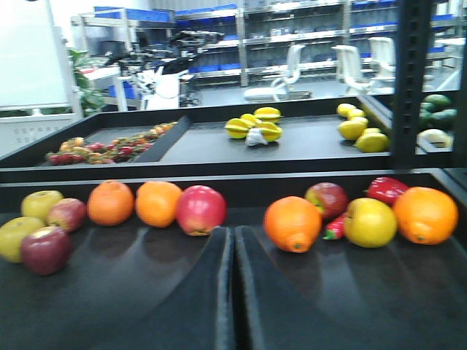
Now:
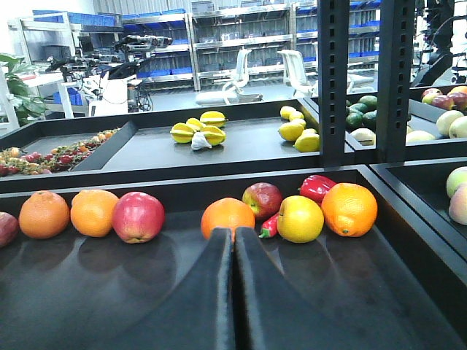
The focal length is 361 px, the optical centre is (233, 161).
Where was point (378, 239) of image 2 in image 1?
[456, 250]
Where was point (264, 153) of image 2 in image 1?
[322, 152]
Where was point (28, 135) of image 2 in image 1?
[90, 126]
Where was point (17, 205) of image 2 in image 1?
[86, 192]
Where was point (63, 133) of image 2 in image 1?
[121, 125]
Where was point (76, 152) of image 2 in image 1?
[135, 144]
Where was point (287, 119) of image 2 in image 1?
[345, 117]
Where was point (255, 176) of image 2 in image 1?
[317, 175]
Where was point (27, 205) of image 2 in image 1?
[96, 193]
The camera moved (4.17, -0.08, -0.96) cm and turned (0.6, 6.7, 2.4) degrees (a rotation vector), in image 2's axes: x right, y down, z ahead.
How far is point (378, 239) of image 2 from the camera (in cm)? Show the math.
Same point in image 1: (456, 250)
Lens distortion: small
Corrected for the turn = (456, 250) rotated by (-0.6, -6.7, -2.4) degrees = (405, 240)
Shift in x = 405 - 378 = 27 px
Pixels from centre = 405 - 233 = 172 px
Depth = (focal length * move right - pixels from centre * move ahead) / shift = (361 * 4.17 - 172 * (-0.96)) / 27 = (1505.37 - (-165.12)) / 27 = 1670.49 / 27 = 61.9 cm
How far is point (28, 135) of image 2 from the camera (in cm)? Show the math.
Same point in image 1: (90, 126)
Lens distortion: small
Corrected for the turn = (90, 126) rotated by (-0.6, -6.7, -2.4) degrees = (37, 135)
Shift in x = 37 - 28 = 9 px, too small to triangulate
Depth by eye: about 150.1 cm
